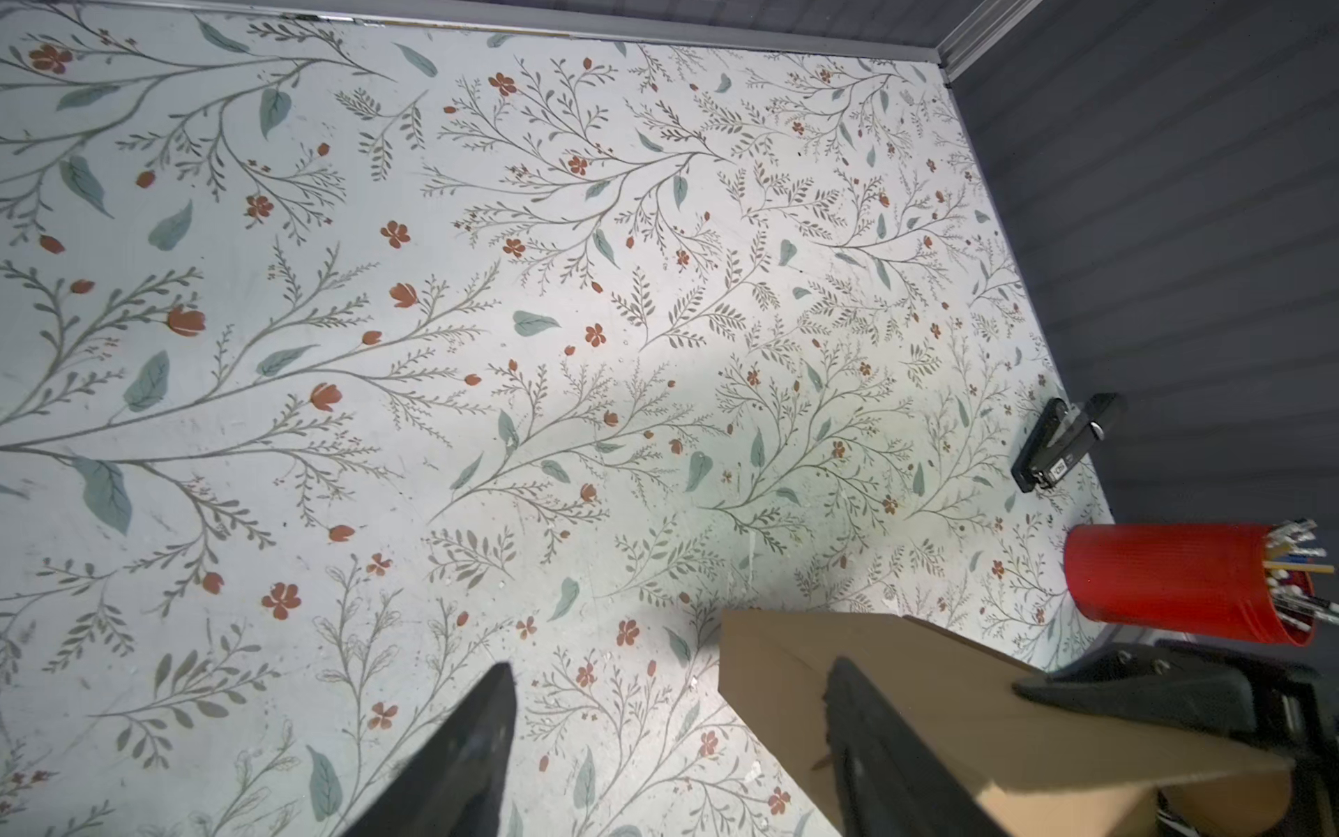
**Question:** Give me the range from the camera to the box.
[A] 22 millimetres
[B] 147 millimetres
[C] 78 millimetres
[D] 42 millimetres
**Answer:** B

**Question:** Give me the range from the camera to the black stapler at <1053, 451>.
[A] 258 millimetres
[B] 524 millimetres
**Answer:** B

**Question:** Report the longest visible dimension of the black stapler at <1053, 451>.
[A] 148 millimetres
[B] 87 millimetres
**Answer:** A

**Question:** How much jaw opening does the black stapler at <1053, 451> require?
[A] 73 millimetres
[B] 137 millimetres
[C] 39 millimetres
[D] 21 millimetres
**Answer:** A

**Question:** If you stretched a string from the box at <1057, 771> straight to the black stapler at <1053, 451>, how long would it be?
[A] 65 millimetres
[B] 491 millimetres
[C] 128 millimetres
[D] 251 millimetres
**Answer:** B

